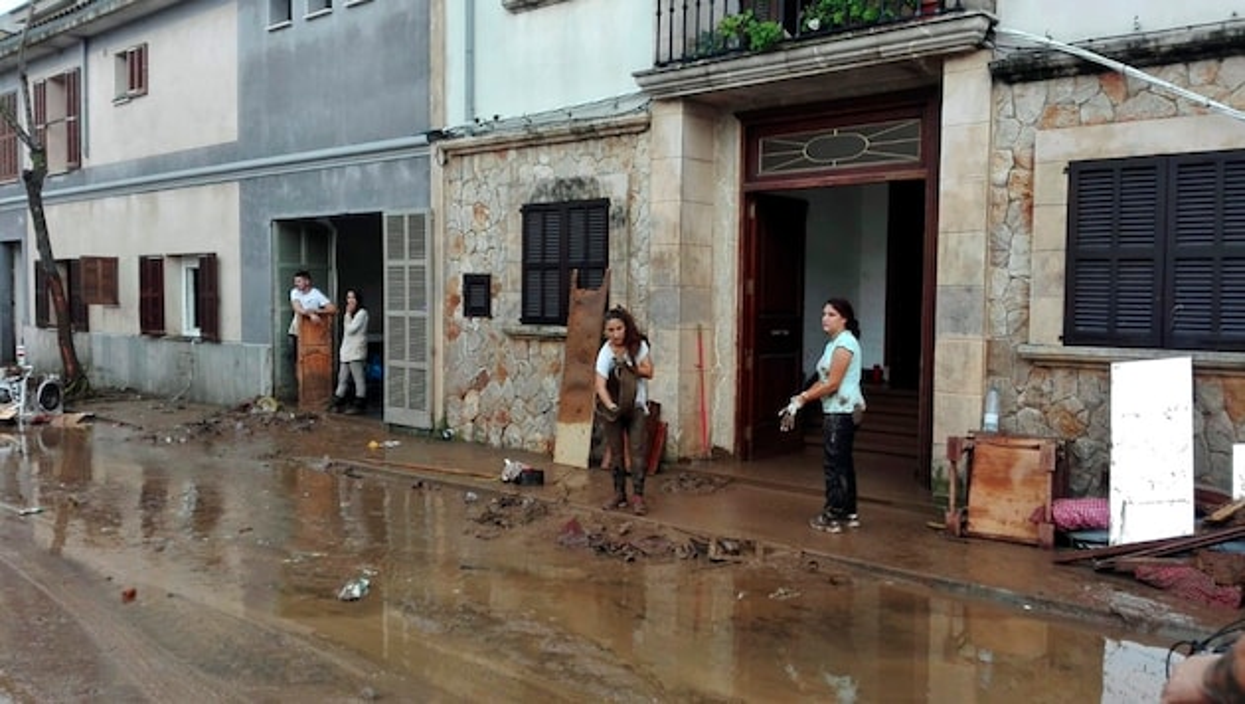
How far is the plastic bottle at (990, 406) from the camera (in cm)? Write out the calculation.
Edges: (993, 386), (990, 432)
Physical size ≈ 33.5 cm
Size in pixels = √((993 − 990)² + (432 − 386)²) = 46 px
Focal length ≈ 1010 px
Depth = focal length × physical size ÷ size in pixels = 1010 × 33.5 ÷ 46 = 735.5 cm
